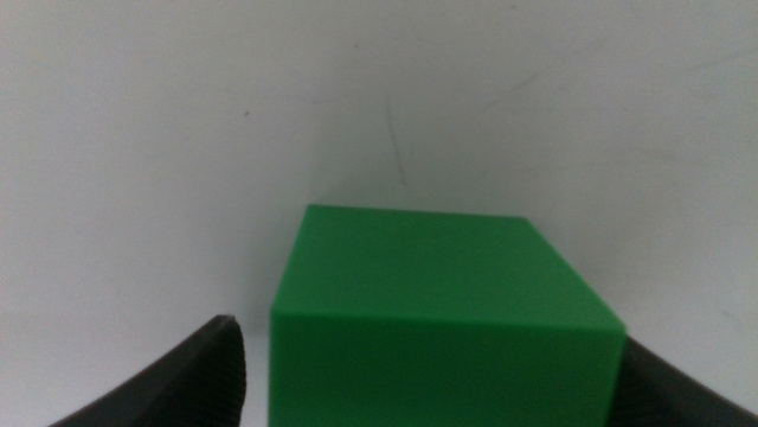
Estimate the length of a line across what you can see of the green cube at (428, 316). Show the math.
True size ≈ 6.0 cm
Endpoints: (270, 316), (615, 316)
Size in the image = 615 − 270 = 345 px
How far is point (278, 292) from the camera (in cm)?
8.6
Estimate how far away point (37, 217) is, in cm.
12.2
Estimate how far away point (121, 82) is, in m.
0.11
